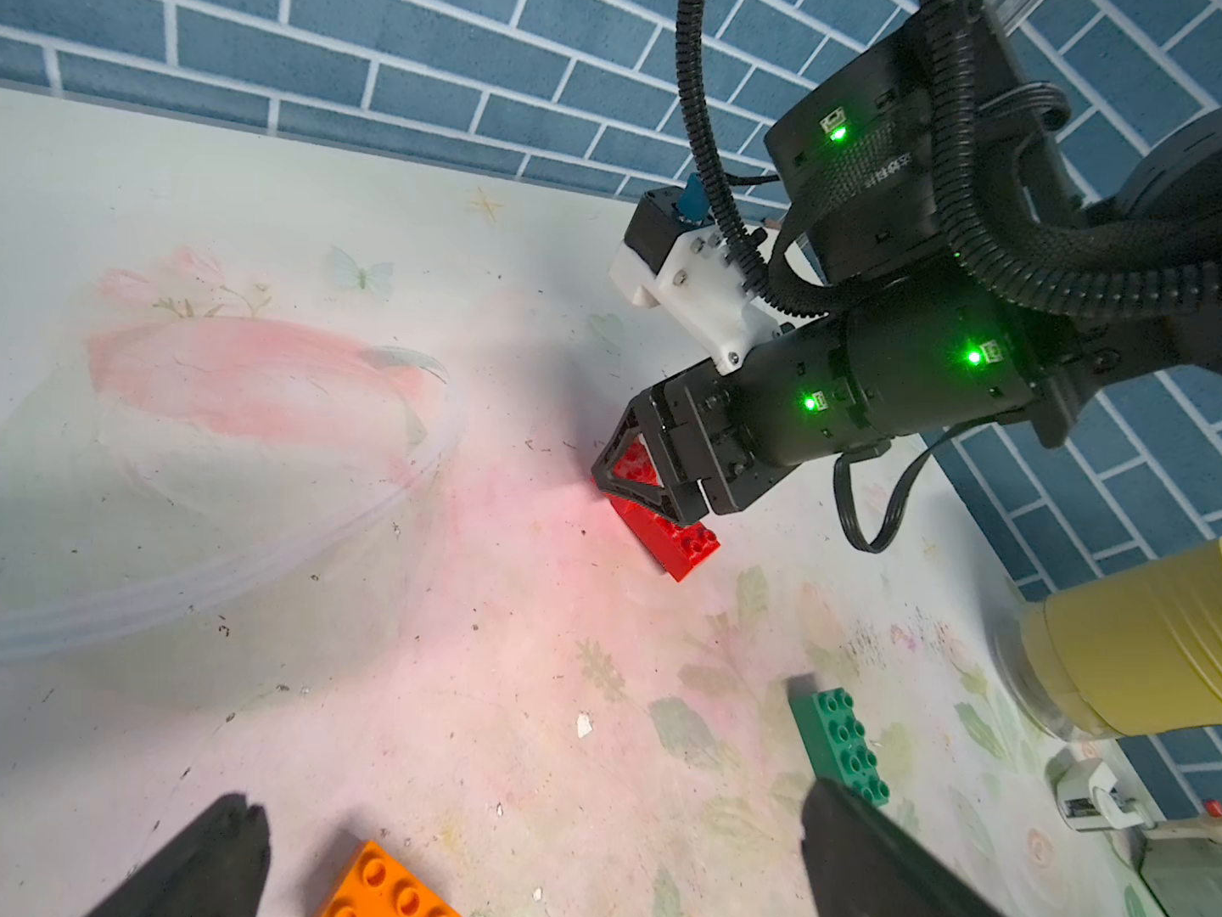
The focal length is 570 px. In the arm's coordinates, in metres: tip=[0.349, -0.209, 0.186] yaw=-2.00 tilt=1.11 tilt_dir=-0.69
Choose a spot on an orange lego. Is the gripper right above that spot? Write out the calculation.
Orange lego: pixel (389, 902)
Where the gripper would land: (334, 842)
Error right in the picture ≈ 0.019 m
Error up in the picture ≈ -0.019 m
Picture right, in the arm's axes = (cos(yaw), sin(yaw)) = (cos(-2.00), sin(-2.00)) = (-0.416, -0.909)
Picture up, in the arm's axes = (-sin(yaw), cos(yaw)) = (0.909, -0.416)
Move = error right · picture right + error up · picture up = 0.019 · (-0.416, -0.909) + (-0.019) · (0.909, -0.416) = (-0.025, -0.009) m
New position = tip + move = (0.349, -0.209) + (-0.025, -0.009) = (0.324, -0.218) m
Length of the move = √((-0.025)² + (-0.009)²) = 0.027 m
Lined up (within 0.02 m)? 0.027 ≥ 0.02, so no
